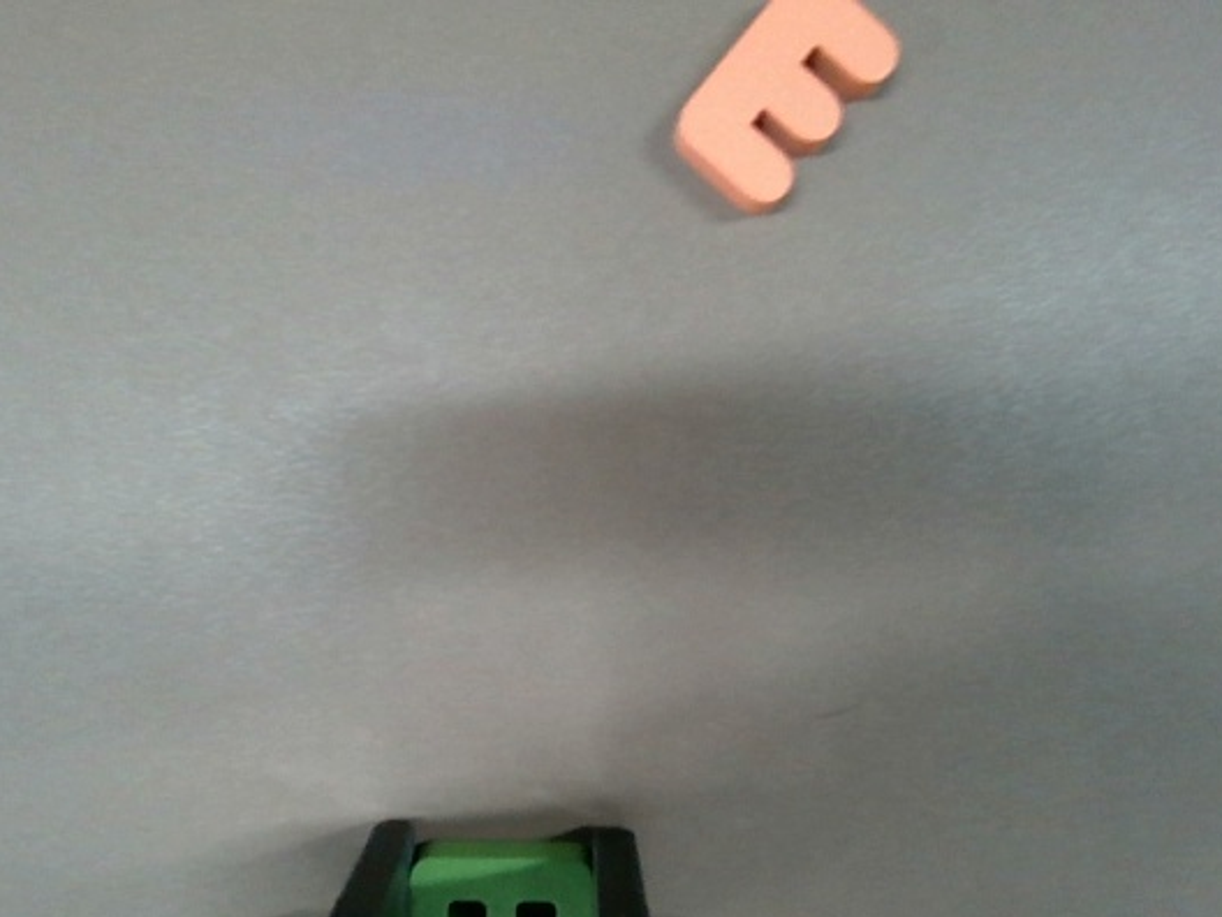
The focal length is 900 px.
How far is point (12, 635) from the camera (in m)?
0.155
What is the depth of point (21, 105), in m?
0.145
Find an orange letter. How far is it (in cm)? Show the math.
Position in the image: (764, 109)
Opposite edges: (732, 47), (832, 134)
Size in pixels = sqrt((832 - 732)^2 + (134 - 47)^2) = 133 px
True size: about 2.0 cm
Depth = focal length * true size / size in pixels = 900 * 2.0 / 133 = 13.5 cm
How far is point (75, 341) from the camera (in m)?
0.150
